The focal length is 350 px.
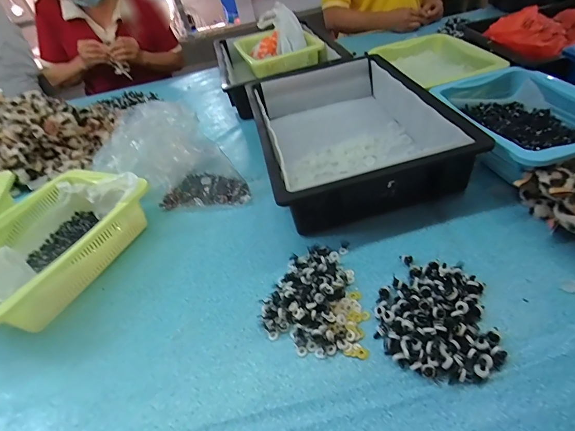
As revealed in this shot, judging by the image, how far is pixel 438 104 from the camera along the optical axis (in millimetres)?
556

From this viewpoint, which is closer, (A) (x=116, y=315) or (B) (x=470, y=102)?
(A) (x=116, y=315)

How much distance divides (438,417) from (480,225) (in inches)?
10.56

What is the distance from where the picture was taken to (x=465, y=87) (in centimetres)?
62.5

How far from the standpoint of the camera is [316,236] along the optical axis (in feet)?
1.69

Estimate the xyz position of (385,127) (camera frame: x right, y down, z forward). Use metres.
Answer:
(0.196, -0.174, 0.675)

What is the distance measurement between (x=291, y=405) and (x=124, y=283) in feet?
1.04

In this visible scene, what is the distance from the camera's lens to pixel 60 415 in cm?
39.4

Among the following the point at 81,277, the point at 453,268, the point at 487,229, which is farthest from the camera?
the point at 81,277

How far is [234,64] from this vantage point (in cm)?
111.0

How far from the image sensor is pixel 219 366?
1.301 feet

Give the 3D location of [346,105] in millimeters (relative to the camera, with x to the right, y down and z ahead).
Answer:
(138, -254, 790)

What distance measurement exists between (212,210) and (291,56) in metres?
0.53

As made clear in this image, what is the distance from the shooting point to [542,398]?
29.9 cm

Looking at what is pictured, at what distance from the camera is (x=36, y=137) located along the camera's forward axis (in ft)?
2.55

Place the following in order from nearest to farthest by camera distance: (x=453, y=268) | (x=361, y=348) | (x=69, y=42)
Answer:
(x=361, y=348) → (x=453, y=268) → (x=69, y=42)

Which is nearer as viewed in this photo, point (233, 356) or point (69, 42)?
point (233, 356)

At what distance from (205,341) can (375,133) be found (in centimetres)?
47.9

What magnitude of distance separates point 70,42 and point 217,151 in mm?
957

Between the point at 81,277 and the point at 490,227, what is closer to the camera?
the point at 490,227

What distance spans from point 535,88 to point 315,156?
16.24 inches

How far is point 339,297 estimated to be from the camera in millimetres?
418

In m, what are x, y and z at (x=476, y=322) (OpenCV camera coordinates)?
(0.203, 0.115, 0.359)
